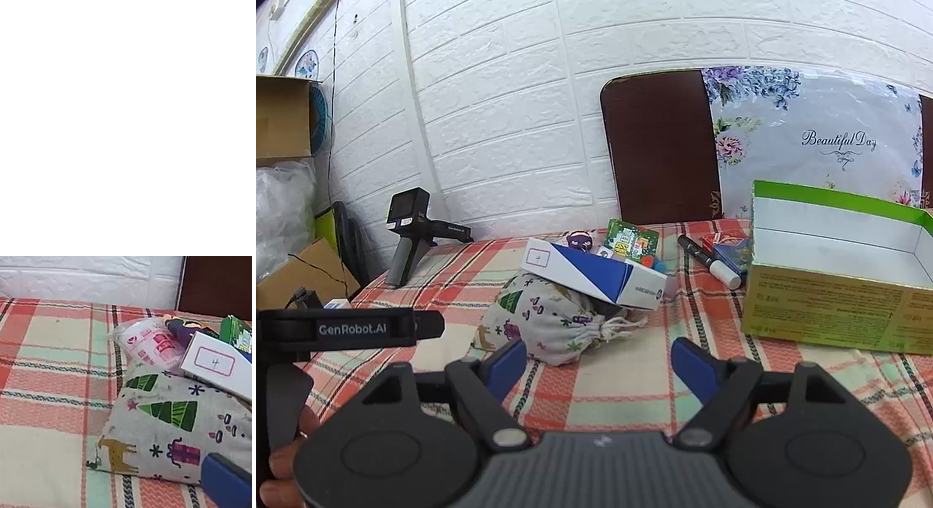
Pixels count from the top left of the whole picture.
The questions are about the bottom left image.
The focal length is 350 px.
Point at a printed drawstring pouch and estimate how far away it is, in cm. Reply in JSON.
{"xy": [170, 433], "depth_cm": 23.6}
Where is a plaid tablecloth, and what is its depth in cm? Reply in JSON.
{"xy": [21, 409], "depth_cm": 30.3}
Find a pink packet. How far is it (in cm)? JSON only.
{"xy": [152, 344], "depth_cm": 35.4}
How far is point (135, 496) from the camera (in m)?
0.237
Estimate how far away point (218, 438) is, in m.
0.224
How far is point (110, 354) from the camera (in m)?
0.391
